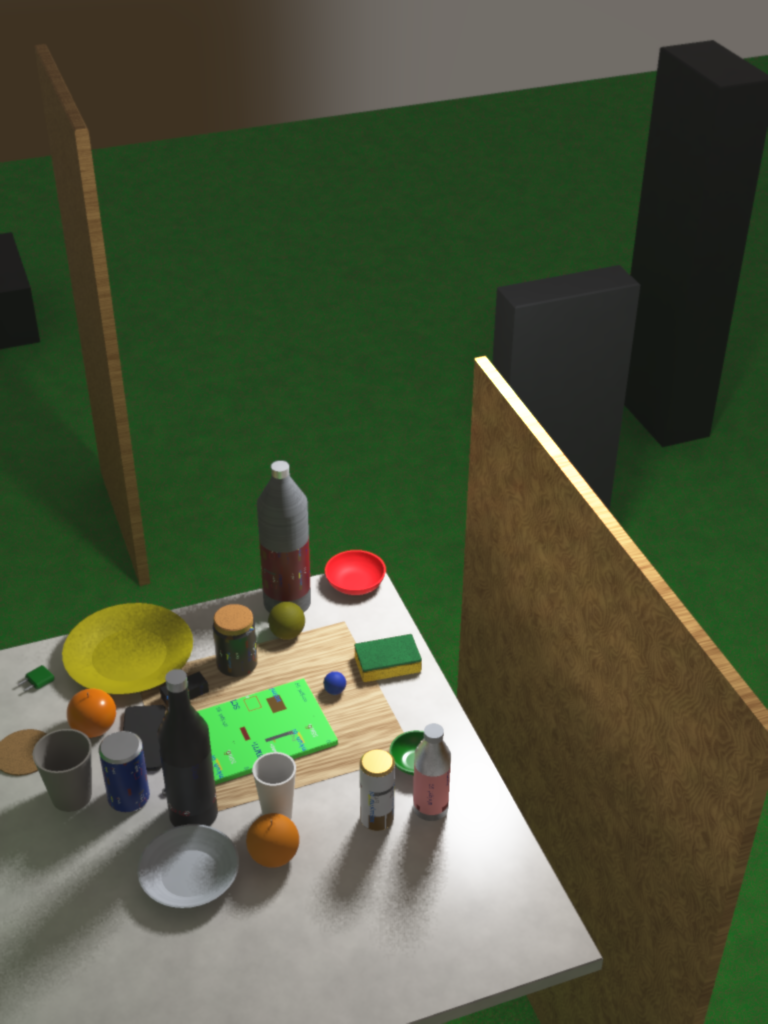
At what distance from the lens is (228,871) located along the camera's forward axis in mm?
2027

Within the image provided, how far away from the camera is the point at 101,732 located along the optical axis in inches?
87.69

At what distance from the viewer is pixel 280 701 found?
230.2 centimetres

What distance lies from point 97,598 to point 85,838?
1881mm

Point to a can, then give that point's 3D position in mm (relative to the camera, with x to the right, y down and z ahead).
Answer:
[377, 790], at (-10, 417, 2041)

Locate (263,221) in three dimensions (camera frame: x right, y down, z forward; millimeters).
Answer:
(-512, -1233, 5785)

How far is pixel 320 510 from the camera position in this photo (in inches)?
167.02

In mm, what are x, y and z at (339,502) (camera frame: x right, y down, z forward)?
(-140, -30, 4274)

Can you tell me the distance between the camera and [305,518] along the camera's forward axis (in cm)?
237.3

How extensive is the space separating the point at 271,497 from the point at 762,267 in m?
3.713

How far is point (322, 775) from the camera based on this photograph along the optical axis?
7.183ft

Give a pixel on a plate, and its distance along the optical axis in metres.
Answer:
[188,866], 2.047 metres

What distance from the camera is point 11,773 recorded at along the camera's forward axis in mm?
2187

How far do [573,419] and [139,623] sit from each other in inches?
59.67

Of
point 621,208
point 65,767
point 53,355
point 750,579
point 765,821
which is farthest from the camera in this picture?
point 621,208

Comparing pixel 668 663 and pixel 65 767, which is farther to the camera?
pixel 65 767

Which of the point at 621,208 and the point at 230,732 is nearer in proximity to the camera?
the point at 230,732

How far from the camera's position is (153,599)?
3917 mm

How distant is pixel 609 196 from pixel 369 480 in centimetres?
231.5
